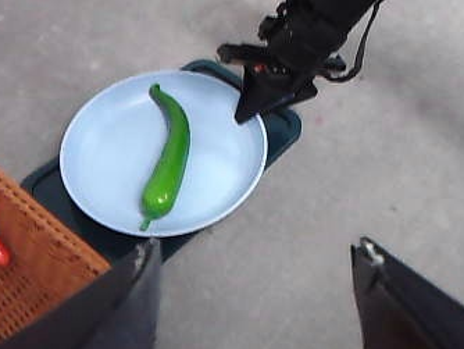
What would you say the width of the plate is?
About 20.6 centimetres across.
